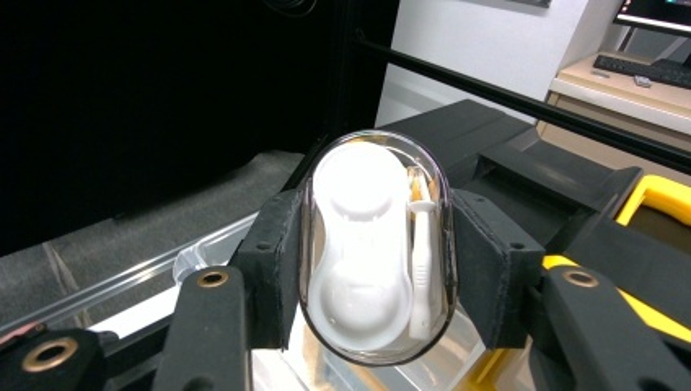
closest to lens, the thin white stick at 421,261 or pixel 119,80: The thin white stick at 421,261
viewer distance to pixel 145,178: 1283 millimeters
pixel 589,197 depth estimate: 179 millimeters
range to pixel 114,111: 1082 millimeters
